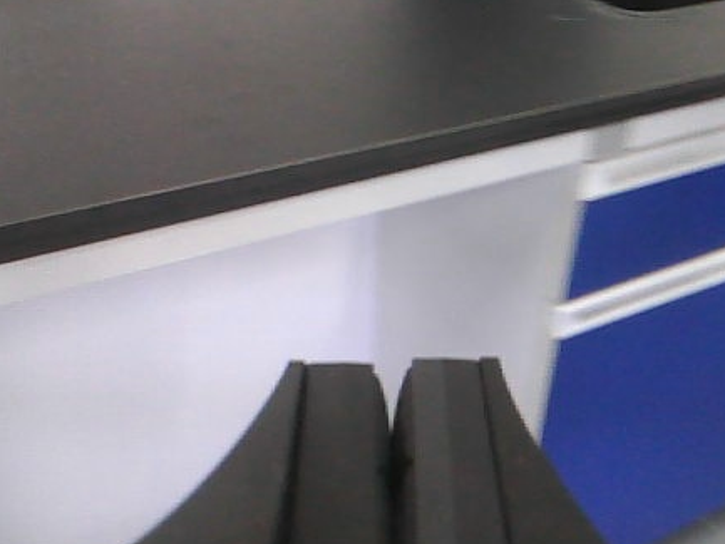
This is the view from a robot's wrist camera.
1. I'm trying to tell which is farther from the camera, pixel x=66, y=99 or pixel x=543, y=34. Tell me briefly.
It would be pixel x=543, y=34.
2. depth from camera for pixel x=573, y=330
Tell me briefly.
The depth is 736 millimetres.
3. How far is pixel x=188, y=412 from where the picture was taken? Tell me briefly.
1072 millimetres from the camera.
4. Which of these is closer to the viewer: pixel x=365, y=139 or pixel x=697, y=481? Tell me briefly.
I'd say pixel x=365, y=139.
